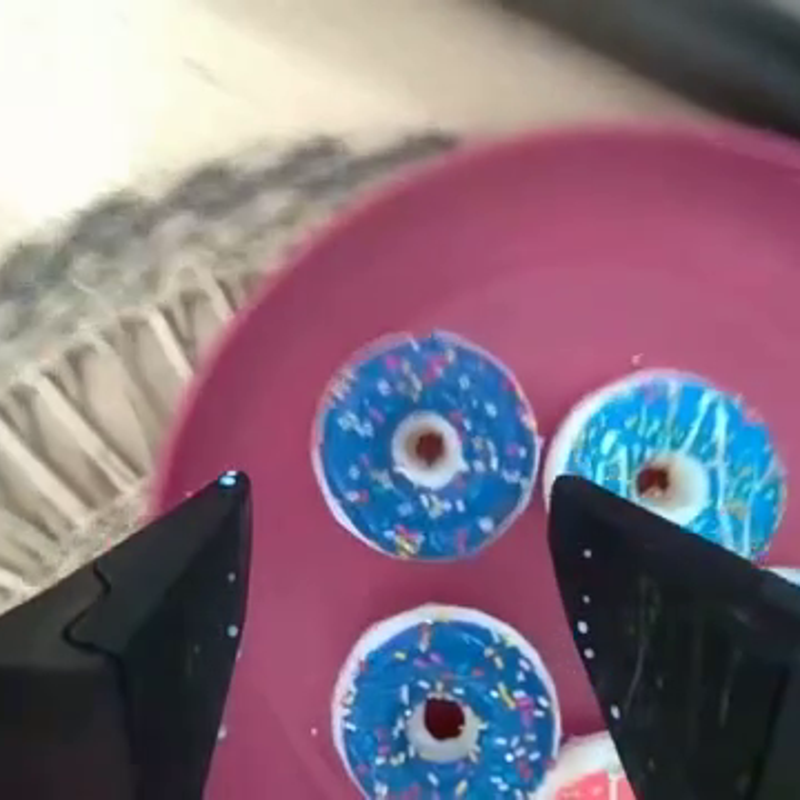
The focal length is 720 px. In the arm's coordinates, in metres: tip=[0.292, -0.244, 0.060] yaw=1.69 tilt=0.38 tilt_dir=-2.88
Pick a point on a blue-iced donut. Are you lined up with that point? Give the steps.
Blue-iced donut: at (423, 432)
Where the gripper would land: (400, 487)
Error right in the image ≈ 0.004 m
Error up in the image ≈ 0.012 m
Image right, in the arm's axes = (cos(yaw), sin(yaw)) = (cos(1.69), sin(1.69)) = (-0.119, 0.993)
Image up, in the arm's axes = (-sin(yaw), cos(yaw)) = (-0.993, -0.119)
Move = error right × image right + error up × image up = 0.004 × (-0.119, 0.993) + 0.012 × (-0.993, -0.119) = (-0.012, 0.003) m
New position = tip + move = (0.292, -0.244) + (-0.012, 0.003) = (0.280, -0.241) m
Length of the move = √((-0.012)² + 0.003²) = 0.012 m
Lined up (within 0.02 m)? 0.012 < 0.02, so yes
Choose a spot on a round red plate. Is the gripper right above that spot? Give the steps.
Round red plate: at (701, 252)
Where the gripper would land: (400, 487)
Error right in the image ≈ 0.064 m
Error up in the image ≈ 0.051 m
Image right, in the arm's axes = (cos(yaw), sin(yaw)) = (cos(1.69), sin(1.69)) = (-0.119, 0.993)
Image up, in the arm's axes = (-sin(yaw), cos(yaw)) = (-0.993, -0.119)
Move = error right × image right + error up × image up = 0.064 × (-0.119, 0.993) + 0.051 × (-0.993, -0.119) = (-0.058, 0.057) m
New position = tip + move = (0.292, -0.244) + (-0.058, 0.057) = (0.234, -0.187) m
Length of the move = √((-0.058)² + 0.057²) = 0.081 m
Lined up (within 0.02 m)? 0.081 ≥ 0.02, so no
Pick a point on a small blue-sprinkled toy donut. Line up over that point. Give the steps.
Small blue-sprinkled toy donut: at (443, 696)
Where the gripper would land: (400, 487)
Error right in the image ≈ 0.010 m
Error up in the image ≈ -0.046 m
Image right, in the arm's axes = (cos(yaw), sin(yaw)) = (cos(1.69), sin(1.69)) = (-0.119, 0.993)
Image up, in the arm's axes = (-sin(yaw), cos(yaw)) = (-0.993, -0.119)
Move = error right × image right + error up × image up = 0.010 × (-0.119, 0.993) + (-0.046) × (-0.993, -0.119) = (0.044, 0.015) m
New position = tip + move = (0.292, -0.244) + (0.044, 0.015) = (0.336, -0.229) m
Length of the move = √(0.044² + 0.015²) = 0.046 m
Lined up before moving (within 0.02 m)? 0.046 ≥ 0.02, so no
